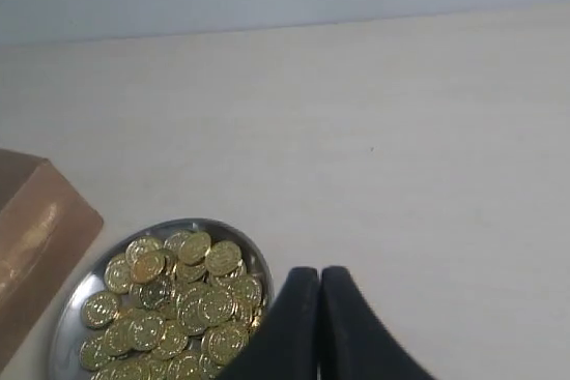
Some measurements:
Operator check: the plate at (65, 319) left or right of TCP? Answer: Left, that's it.
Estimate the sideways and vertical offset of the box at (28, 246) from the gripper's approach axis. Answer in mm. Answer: It's 252mm left and 159mm down in the gripper's frame.
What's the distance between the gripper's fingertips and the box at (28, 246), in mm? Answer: It measures 428mm.
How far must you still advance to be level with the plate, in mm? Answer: About 283mm along the axis.
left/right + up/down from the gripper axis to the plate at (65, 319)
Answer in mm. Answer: You'd move 219mm left and 219mm down.
